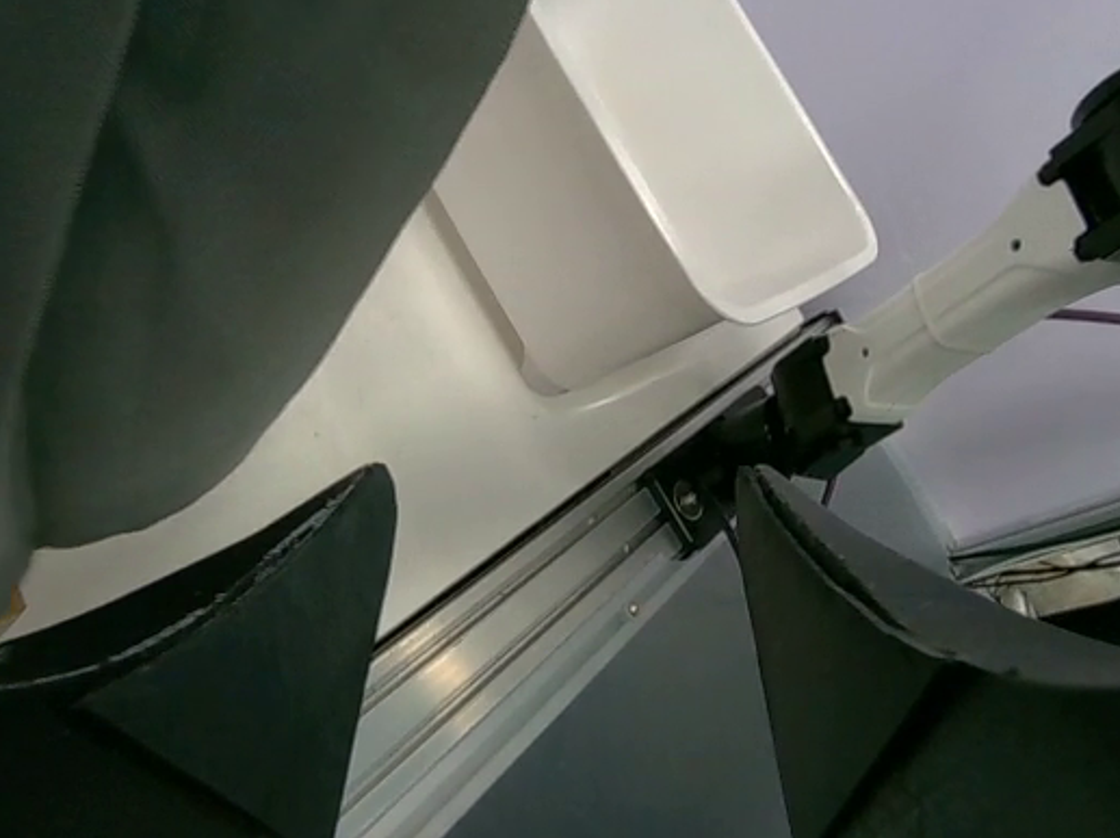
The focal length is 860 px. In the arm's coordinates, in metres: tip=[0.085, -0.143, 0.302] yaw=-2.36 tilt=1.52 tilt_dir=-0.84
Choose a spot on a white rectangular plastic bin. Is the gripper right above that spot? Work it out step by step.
White rectangular plastic bin: at (640, 191)
Where the gripper would land: (87, 746)
Error right in the picture ≈ 0.136 m
Error up in the picture ≈ 0.272 m
Picture right, in the arm's axes = (cos(yaw), sin(yaw)) = (cos(-2.36), sin(-2.36)) = (-0.710, -0.704)
Picture up, in the arm's axes = (-sin(yaw), cos(yaw)) = (0.704, -0.710)
Move = error right * picture right + error up * picture up = 0.136 * (-0.710, -0.704) + 0.272 * (0.704, -0.710) = (0.095, -0.289) m
New position = tip + move = (0.085, -0.143) + (0.095, -0.289) = (0.180, -0.432) m
Distance to move = sqrt(0.095^2 + (-0.289)^2) = 0.304 m
Lined up (within 0.02 m)? 0.304 >= 0.02, so no
